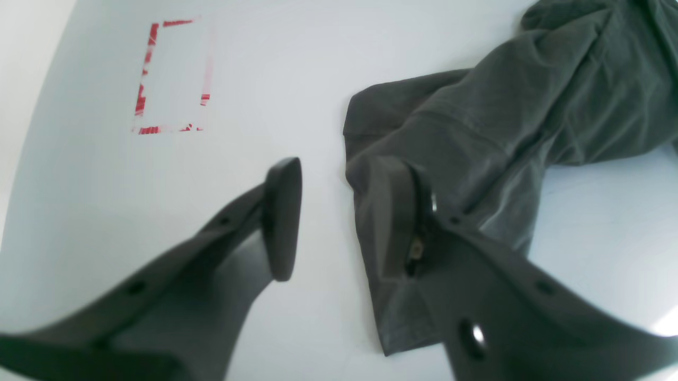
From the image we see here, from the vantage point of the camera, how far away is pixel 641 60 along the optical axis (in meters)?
0.236

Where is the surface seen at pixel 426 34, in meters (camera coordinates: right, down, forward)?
(0.086, -0.166, 0.299)

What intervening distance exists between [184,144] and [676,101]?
44.5 centimetres

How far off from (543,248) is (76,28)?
0.630 m

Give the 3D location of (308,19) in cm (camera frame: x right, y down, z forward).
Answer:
(-4.2, -20.2, 33.2)

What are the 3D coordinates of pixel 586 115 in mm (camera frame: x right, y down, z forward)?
(190, -61, 224)

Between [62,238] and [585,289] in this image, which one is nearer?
[585,289]

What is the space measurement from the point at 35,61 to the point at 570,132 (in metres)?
0.631

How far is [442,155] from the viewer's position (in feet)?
0.734

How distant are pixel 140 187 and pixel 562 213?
39.1 centimetres

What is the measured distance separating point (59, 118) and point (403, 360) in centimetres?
47.2

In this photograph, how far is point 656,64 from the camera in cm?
23.2

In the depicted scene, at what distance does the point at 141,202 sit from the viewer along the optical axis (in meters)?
0.290

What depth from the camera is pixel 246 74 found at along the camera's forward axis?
1.054ft

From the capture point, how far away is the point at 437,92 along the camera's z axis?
25.3 cm

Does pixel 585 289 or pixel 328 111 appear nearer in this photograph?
pixel 585 289

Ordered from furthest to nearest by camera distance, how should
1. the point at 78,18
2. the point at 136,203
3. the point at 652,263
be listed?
the point at 78,18
the point at 136,203
the point at 652,263

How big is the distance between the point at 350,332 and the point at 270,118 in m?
0.215

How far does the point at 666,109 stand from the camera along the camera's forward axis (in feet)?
0.736

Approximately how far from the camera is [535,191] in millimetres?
220

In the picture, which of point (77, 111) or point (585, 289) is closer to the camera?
point (585, 289)

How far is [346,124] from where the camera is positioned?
279mm

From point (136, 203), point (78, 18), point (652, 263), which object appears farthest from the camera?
point (78, 18)
